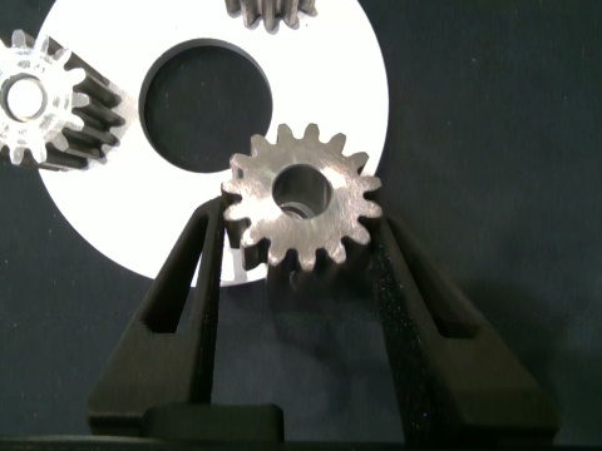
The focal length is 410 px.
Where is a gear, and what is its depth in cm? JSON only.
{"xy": [43, 102], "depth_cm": 12.5}
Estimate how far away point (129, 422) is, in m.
0.06
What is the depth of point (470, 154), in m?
0.16
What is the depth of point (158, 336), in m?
0.07
